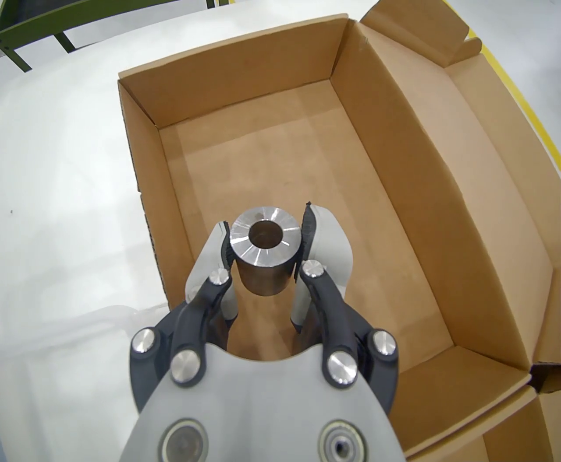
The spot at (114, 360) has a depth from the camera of 0.178 m.
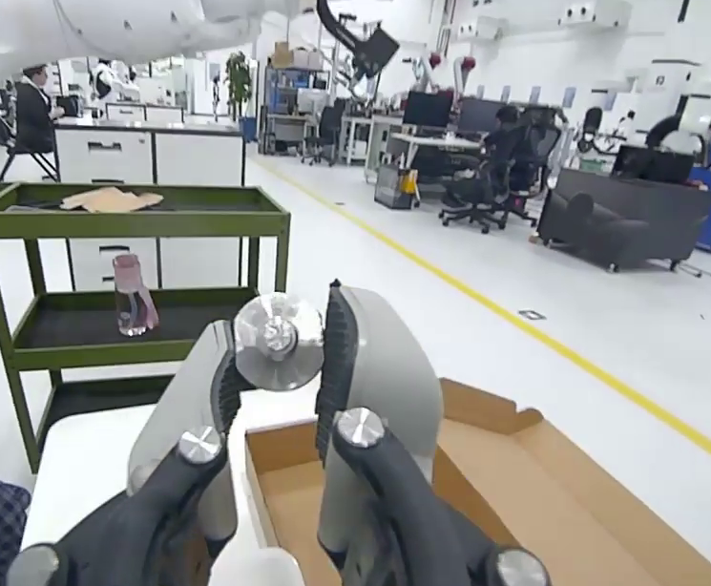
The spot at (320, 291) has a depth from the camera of 2.621 m.
